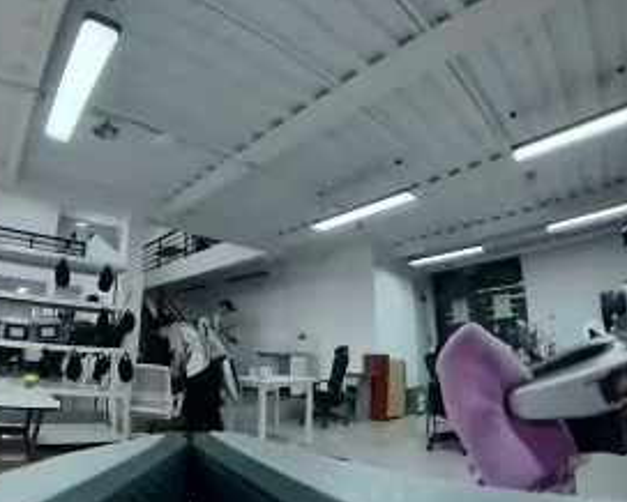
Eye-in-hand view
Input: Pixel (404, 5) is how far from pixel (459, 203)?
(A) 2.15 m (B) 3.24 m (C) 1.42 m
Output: (B)
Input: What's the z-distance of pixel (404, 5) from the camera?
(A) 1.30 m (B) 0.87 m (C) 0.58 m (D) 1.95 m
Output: (D)
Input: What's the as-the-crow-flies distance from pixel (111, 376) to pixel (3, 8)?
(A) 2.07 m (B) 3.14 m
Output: (B)
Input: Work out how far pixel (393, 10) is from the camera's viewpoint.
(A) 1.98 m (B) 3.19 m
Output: (A)
